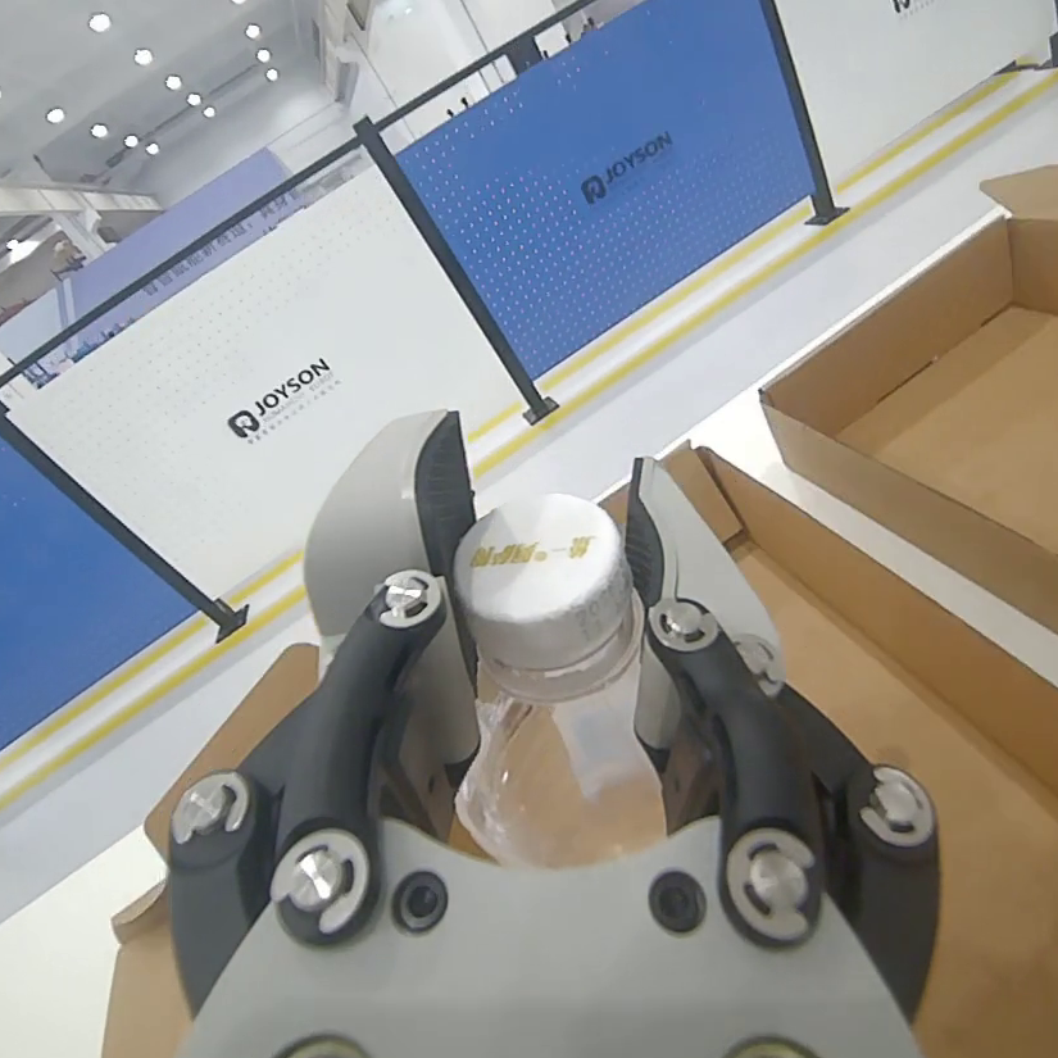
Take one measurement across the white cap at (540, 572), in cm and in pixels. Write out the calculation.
True size ≈ 3.5 cm
Endpoints: (524, 499), (562, 669)
Size in the image = √((562 - 524)² + (669 - 499)²) = 174 px
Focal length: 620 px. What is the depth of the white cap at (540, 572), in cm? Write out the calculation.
Distance from the camera = focal length · true size / size in the image = 620 · 3.5 / 174 = 12.5 cm
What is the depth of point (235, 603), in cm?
239.8
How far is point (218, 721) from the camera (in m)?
1.918
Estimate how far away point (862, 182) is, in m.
2.476
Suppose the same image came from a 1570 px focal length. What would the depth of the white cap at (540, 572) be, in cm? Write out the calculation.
Distance from the camera = focal length · true size / size in the image = 1570 · 3.5 / 174 = 31.6 cm
